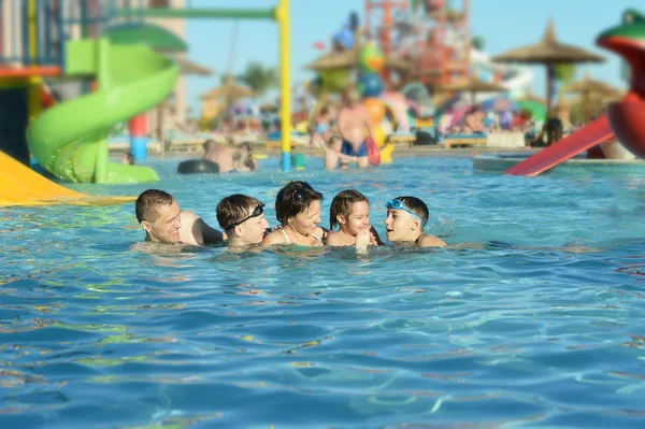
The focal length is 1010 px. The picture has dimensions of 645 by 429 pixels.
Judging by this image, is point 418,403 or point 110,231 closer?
point 418,403

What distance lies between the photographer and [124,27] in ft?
44.0

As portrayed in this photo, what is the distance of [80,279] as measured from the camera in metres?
6.09

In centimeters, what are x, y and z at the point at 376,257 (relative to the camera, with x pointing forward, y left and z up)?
(664, -36, -28)

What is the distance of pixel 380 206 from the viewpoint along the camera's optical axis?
1112 cm

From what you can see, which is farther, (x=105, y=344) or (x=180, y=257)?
(x=180, y=257)

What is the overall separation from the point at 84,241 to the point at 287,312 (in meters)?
3.55

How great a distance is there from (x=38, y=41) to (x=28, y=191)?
8.35 feet

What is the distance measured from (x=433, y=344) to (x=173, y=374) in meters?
1.12

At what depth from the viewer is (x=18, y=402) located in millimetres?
3424

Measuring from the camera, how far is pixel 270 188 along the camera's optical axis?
13734 millimetres

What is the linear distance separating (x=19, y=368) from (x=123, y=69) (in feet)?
32.4

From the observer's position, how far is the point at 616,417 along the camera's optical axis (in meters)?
3.22

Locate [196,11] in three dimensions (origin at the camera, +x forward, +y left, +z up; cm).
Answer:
(1487, 186, 299)

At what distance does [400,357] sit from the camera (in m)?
4.00

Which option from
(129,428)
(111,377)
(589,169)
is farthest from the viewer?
(589,169)

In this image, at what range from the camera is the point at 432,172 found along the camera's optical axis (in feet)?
54.7

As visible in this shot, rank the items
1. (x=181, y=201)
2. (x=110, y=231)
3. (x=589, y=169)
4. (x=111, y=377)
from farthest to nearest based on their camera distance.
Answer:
(x=589, y=169) > (x=181, y=201) > (x=110, y=231) > (x=111, y=377)

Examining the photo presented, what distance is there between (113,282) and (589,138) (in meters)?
9.90

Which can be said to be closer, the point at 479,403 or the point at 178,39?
the point at 479,403

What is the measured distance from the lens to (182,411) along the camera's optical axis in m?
3.31

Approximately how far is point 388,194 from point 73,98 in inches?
167

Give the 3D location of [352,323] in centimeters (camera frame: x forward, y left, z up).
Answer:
(468, -14, -50)
